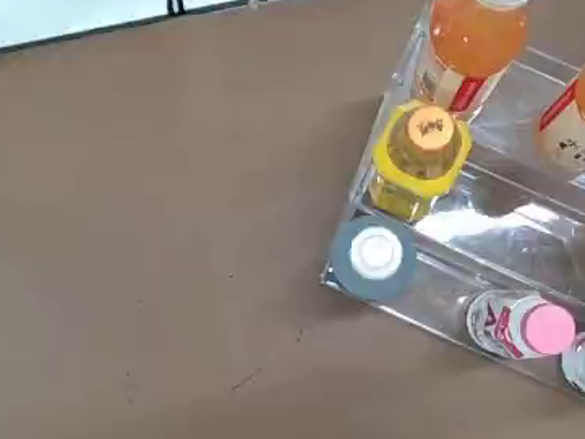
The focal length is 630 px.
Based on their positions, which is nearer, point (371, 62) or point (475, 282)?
point (475, 282)

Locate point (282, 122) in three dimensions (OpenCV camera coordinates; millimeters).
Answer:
(-10, -108, 713)

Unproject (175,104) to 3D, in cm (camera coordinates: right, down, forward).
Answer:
(-13.0, -12.9, 72.9)

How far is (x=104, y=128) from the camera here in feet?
2.41

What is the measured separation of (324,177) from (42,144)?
32.2 centimetres

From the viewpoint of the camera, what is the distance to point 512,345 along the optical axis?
1.657ft

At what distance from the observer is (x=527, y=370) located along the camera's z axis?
64.8cm

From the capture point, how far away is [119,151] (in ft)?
2.39

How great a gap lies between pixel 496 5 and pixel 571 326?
0.26 metres

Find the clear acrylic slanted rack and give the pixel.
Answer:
(538, 295)

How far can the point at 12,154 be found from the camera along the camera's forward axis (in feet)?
2.43

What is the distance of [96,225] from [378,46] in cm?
37.5

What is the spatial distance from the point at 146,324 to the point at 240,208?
0.16 m

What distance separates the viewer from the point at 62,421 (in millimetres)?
695

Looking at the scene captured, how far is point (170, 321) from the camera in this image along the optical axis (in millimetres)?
697

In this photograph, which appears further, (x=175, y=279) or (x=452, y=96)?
(x=175, y=279)

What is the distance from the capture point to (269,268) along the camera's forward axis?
0.69m

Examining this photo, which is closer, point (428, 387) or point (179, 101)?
point (428, 387)
